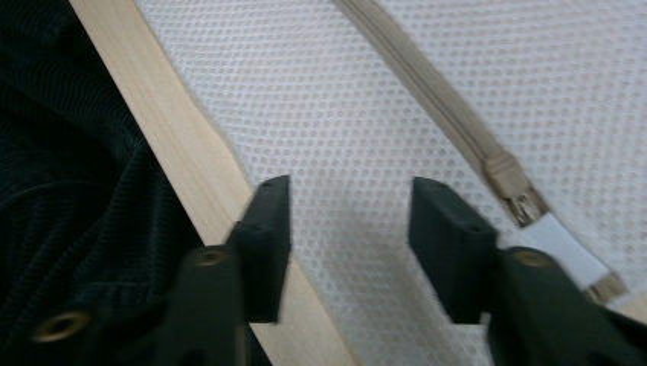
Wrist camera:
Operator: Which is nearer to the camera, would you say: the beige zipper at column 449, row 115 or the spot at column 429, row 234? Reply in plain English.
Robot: Going with the spot at column 429, row 234.
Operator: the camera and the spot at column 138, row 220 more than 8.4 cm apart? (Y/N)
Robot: Y.
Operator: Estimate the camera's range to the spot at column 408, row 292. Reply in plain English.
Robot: Estimated at 12.2 cm.
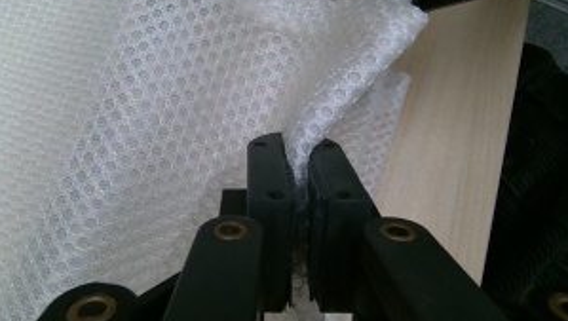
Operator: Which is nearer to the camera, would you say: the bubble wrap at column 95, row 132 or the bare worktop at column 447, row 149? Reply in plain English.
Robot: Going with the bubble wrap.
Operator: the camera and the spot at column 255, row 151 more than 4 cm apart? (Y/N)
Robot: Y.
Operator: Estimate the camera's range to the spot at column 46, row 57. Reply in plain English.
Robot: Estimated at 14.4 cm.
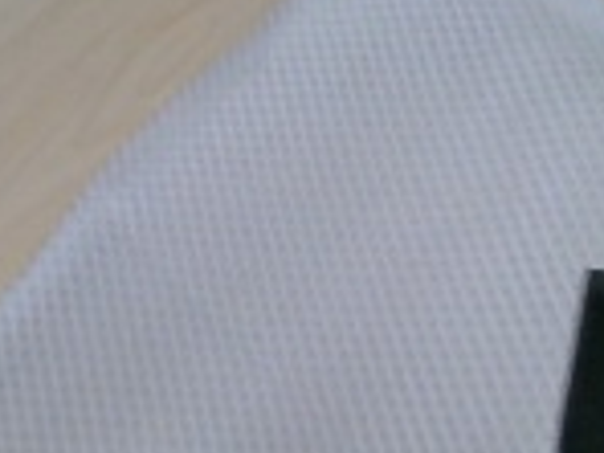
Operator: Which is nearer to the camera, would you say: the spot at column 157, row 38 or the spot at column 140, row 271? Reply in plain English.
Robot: Going with the spot at column 140, row 271.
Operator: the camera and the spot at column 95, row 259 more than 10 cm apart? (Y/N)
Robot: Y.
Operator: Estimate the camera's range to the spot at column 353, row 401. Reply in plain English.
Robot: Estimated at 22.1 cm.
